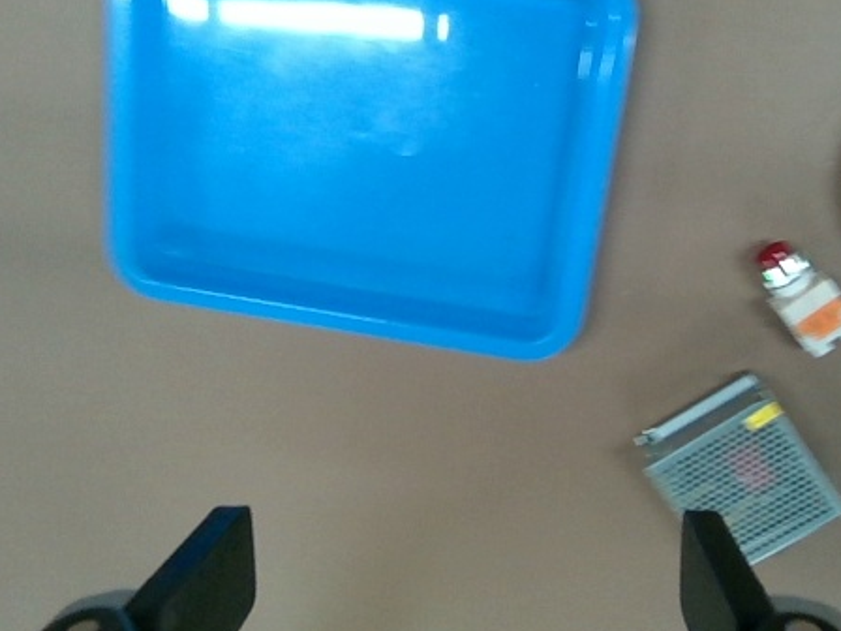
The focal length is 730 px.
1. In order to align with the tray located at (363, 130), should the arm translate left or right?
Left
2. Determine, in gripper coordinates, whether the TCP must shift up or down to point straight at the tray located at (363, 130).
Up
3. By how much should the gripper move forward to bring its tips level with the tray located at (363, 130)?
35.0 centimeters
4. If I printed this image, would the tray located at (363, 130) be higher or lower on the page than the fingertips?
Higher
